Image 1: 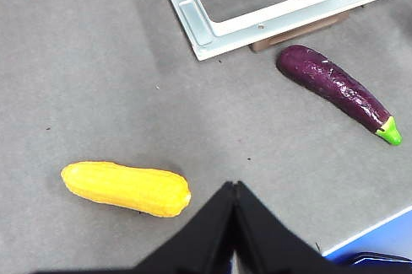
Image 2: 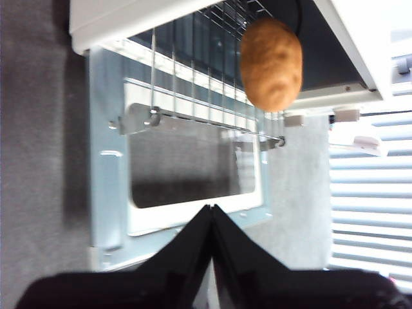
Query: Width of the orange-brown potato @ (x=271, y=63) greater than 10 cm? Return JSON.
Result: {"estimate": false}
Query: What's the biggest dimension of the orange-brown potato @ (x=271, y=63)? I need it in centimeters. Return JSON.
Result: {"estimate_cm": 9.1}
